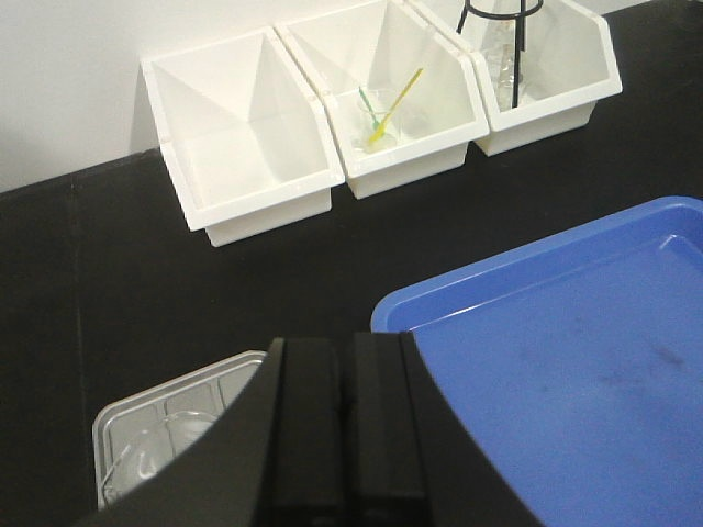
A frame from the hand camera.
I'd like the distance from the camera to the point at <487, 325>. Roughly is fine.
Approx. 45 centimeters

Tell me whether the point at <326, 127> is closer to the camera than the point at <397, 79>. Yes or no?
Yes

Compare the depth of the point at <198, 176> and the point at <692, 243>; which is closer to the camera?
The point at <692, 243>

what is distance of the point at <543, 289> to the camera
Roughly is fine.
Approx. 47 centimeters

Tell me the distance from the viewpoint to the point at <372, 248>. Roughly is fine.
Approx. 53 centimeters

